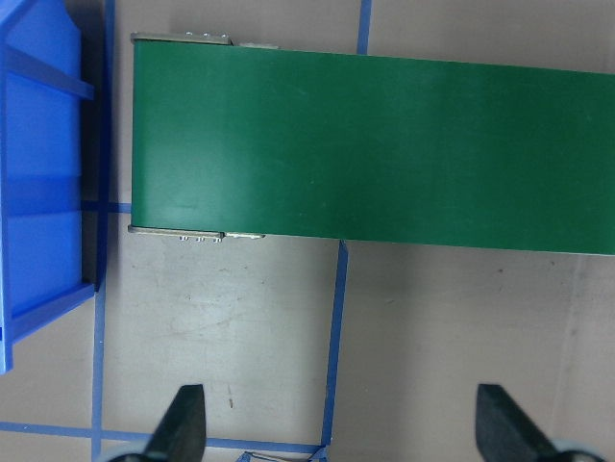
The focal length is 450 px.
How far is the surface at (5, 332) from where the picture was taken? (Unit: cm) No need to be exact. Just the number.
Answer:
31
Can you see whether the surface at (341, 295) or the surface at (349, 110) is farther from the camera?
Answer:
surface at (341, 295)
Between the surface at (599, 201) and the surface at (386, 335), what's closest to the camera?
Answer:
surface at (599, 201)
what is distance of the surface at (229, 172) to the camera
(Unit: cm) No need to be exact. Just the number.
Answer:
37
